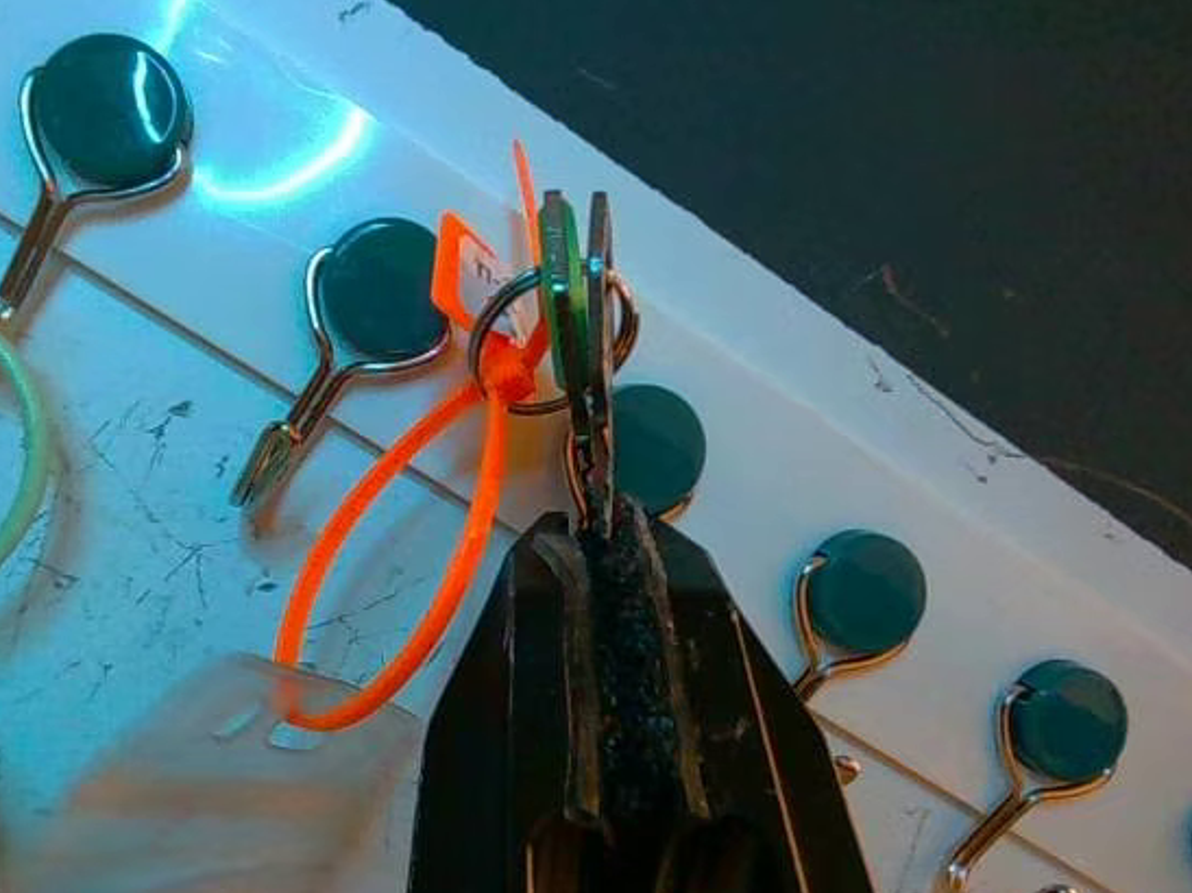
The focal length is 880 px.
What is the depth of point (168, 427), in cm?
13.1
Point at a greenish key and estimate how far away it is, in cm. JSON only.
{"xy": [1068, 708], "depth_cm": 15.0}
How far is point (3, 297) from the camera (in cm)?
12.4
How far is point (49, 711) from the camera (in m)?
0.13
